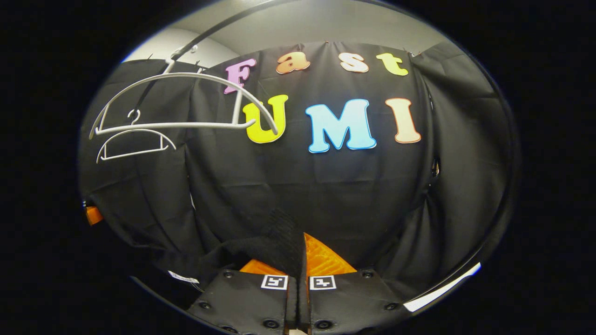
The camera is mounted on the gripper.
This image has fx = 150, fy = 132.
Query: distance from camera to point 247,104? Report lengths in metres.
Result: 0.780 m
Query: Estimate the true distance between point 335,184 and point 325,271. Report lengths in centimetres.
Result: 61.7 cm
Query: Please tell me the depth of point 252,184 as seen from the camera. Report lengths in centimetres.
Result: 76.1 cm
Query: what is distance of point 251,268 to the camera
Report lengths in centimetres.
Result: 7.9 cm
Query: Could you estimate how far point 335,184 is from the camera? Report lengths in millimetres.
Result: 678 mm
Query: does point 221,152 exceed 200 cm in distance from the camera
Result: no
